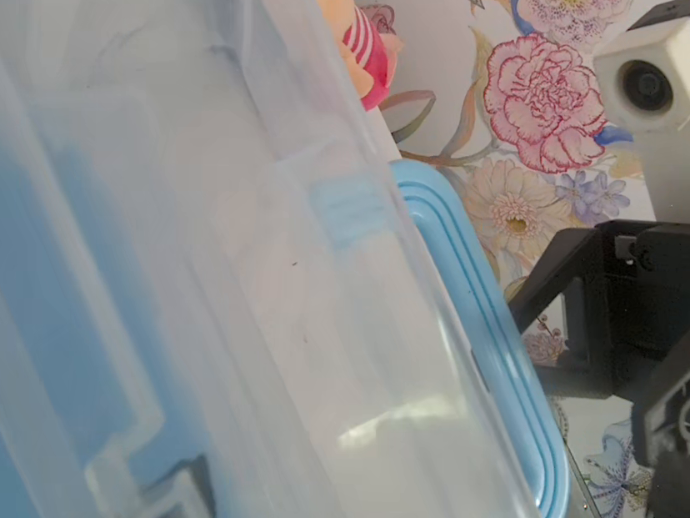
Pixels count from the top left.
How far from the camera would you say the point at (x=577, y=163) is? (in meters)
0.601 m
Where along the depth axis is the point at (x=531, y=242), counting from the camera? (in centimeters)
65.9 cm
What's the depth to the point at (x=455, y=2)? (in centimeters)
59.3 cm
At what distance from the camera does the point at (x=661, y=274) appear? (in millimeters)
205 mm
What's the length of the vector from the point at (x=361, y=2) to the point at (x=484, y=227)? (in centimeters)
29.3 cm
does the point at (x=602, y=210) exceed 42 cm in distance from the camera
Yes
